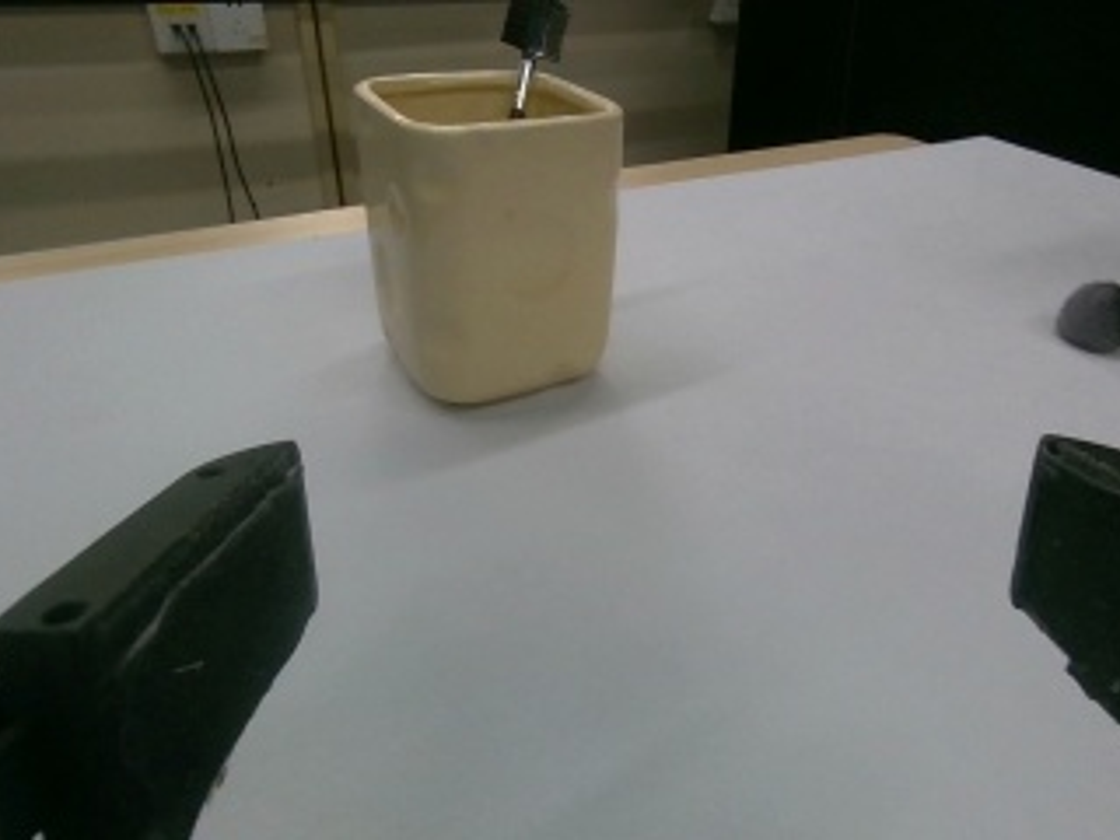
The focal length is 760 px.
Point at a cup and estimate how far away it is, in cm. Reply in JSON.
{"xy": [491, 246], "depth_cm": 26.1}
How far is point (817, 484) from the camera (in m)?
0.274
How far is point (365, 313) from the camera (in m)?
0.365
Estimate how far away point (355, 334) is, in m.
0.348
